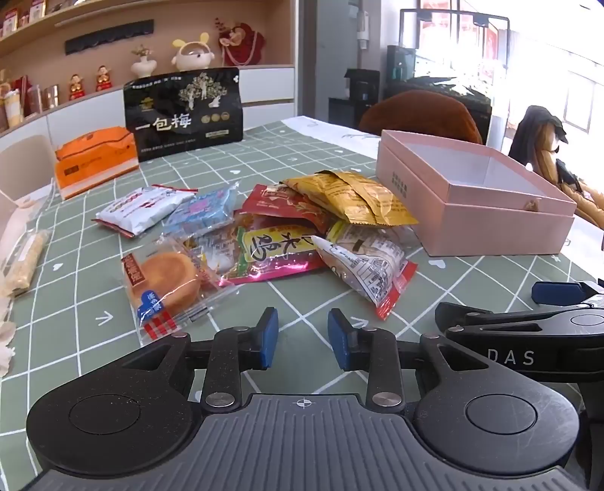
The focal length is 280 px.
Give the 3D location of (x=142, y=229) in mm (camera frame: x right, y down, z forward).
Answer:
(-157, -20, 247)

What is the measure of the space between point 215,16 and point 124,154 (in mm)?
1332

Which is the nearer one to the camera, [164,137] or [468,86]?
[164,137]

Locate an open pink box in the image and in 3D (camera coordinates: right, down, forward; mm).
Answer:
[490, 223], at (167, -24, 210)

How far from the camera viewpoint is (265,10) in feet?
4.003

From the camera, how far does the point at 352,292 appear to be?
0.195 m

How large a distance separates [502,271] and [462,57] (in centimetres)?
349.6

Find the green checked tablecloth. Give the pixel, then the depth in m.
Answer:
(75, 321), 0.157 m

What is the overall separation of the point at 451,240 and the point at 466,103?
195.4 cm

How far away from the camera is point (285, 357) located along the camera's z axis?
15.1 cm

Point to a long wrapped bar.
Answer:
[26, 261]

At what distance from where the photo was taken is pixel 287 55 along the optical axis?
1.258 meters

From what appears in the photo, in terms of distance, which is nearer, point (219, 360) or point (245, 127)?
point (219, 360)

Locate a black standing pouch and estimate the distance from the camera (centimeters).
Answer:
(185, 113), 46.9 centimeters

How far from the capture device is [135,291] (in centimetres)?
16.1

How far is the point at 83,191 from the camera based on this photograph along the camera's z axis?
14.09 inches

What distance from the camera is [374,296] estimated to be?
173mm

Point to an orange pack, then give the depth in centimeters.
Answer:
(95, 161), 35.4 centimeters

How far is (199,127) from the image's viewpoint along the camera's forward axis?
491 millimetres

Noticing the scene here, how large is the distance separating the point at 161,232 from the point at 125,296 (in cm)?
8.7

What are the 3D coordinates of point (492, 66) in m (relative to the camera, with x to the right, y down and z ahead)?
(1.359, -1.307, 1.343)

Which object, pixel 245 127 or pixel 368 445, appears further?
pixel 245 127
